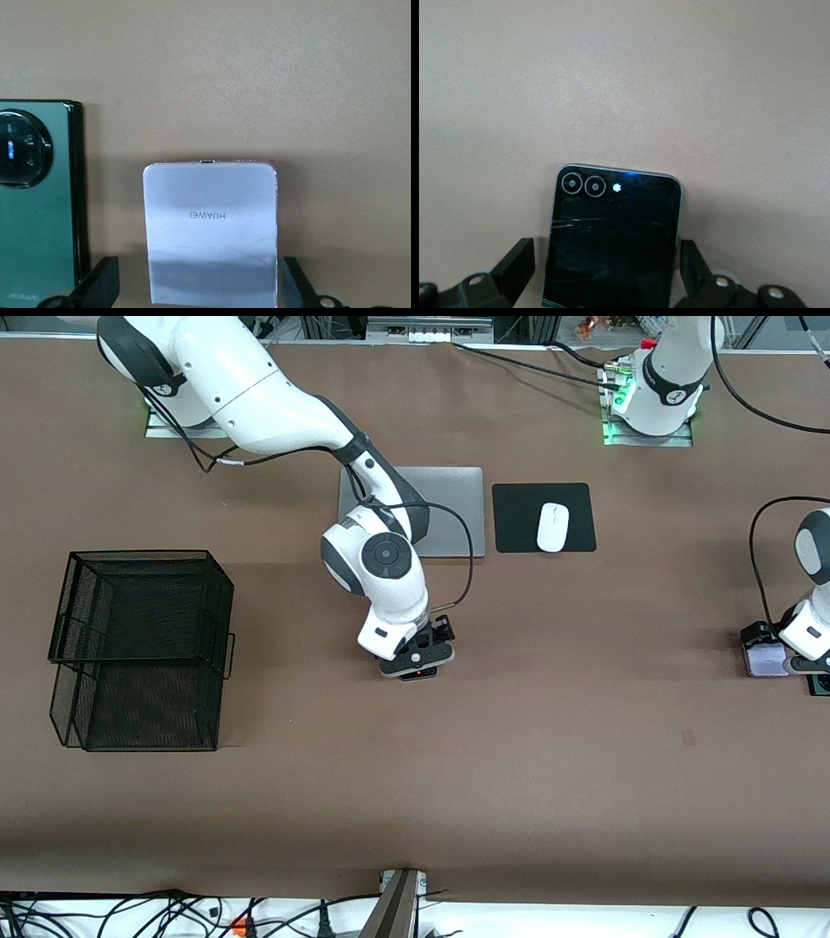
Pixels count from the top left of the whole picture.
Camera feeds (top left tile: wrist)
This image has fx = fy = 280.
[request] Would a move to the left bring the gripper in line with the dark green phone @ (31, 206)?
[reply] Yes.
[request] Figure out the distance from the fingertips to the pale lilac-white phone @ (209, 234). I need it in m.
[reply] approx 0.024 m
